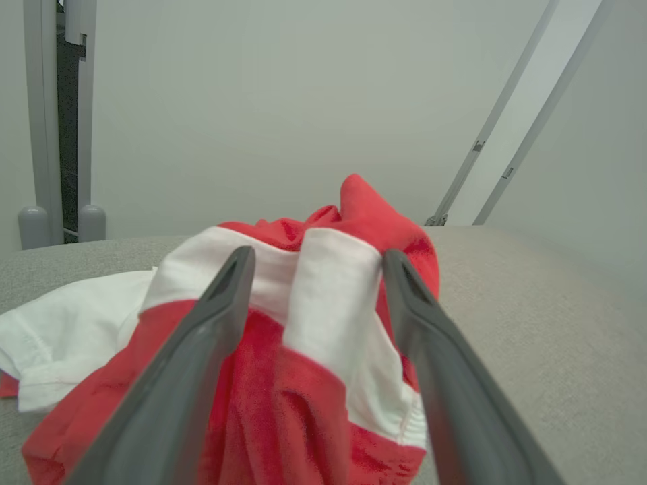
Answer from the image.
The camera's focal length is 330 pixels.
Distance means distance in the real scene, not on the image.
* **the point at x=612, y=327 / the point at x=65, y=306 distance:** 62.1 cm.
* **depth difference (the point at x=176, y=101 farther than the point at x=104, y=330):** 32.8 cm.
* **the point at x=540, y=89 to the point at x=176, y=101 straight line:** 83.4 cm.
